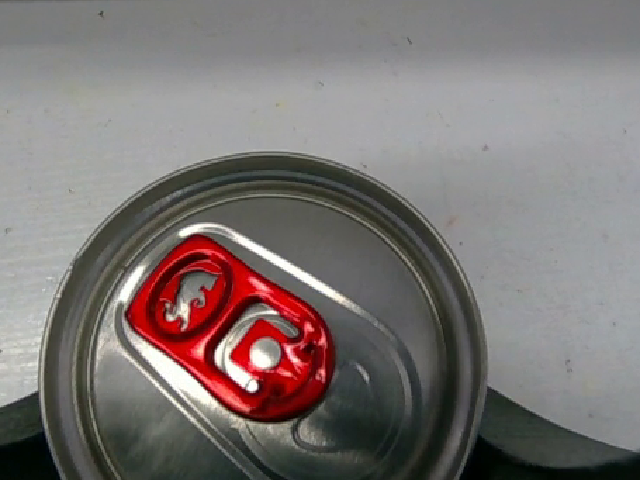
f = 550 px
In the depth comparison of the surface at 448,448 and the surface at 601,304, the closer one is the surface at 448,448.
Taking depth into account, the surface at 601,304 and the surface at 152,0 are 24.6 cm apart.
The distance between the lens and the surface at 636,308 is 24.5 cm.
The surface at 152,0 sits 25.8 cm from the camera.
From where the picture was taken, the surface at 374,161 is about 24.9 cm away.
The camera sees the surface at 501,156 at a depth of 25.8 cm.
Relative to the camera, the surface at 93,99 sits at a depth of 24.0 cm.
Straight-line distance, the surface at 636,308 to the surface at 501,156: 9.0 cm.
